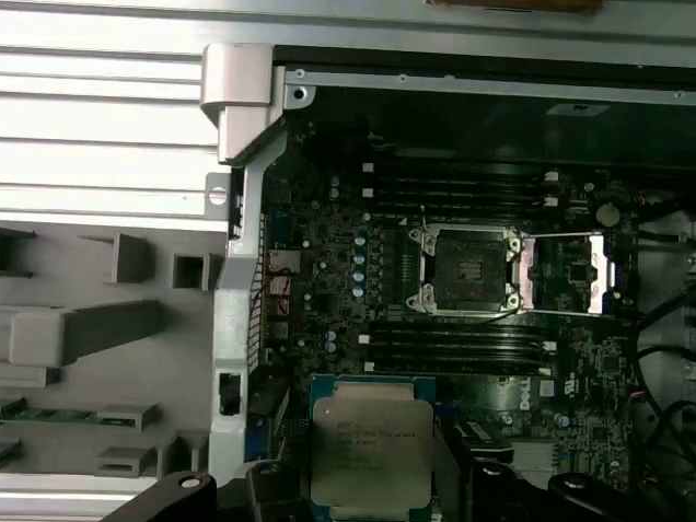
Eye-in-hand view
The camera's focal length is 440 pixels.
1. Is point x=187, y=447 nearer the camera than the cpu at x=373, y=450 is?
No
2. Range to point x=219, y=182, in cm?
I'd estimate 22 cm.
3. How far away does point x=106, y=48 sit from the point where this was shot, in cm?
Estimated at 38 cm.
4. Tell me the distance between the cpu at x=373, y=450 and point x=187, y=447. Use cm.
About 26 cm apart.
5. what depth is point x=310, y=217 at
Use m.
0.36 m from the camera.
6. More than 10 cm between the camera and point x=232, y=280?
Yes
